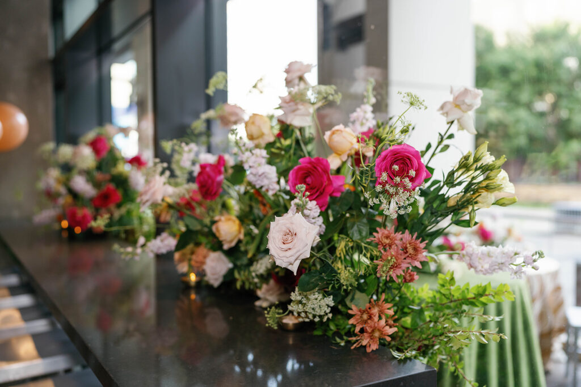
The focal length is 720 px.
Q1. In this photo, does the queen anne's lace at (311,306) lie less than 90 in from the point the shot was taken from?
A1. Yes

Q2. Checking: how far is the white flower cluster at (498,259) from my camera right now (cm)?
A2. Roughly 105.1 cm

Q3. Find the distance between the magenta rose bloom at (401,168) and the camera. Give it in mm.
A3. Roughly 991 mm

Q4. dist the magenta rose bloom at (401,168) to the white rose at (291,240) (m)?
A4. Roughly 0.183 m

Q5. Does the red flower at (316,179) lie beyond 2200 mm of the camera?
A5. No

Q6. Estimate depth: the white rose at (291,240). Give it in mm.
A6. Roughly 1012 mm

